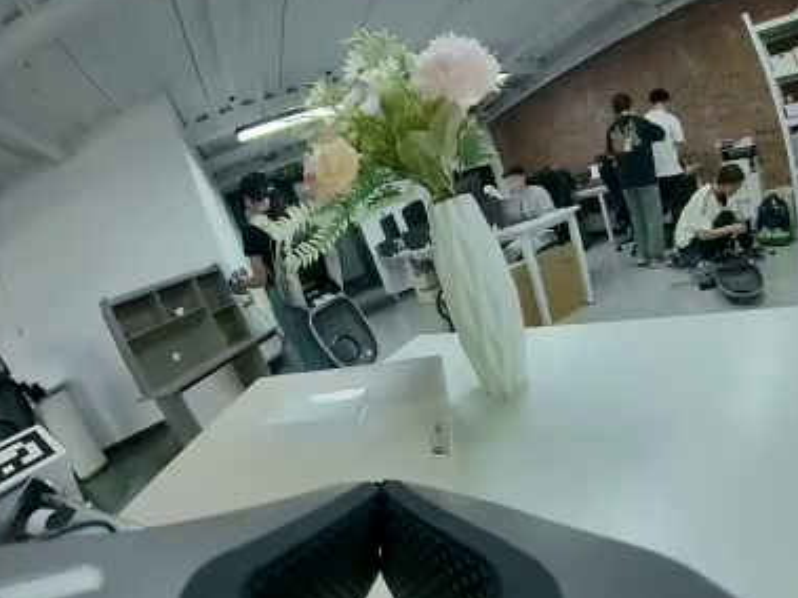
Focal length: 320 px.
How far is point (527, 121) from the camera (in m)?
4.338
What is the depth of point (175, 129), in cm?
205.6
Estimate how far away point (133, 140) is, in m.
1.931
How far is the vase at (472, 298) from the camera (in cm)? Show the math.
Real span ≈ 6.8 cm
Edge pixels: (448, 307), (513, 285)
Span in the image = sqrt((513 - 448)^2 + (307 - 285)^2) = 69 px
Depth = focal length * real span / span in the image = 320 * 6.8 / 69 = 31.5 cm
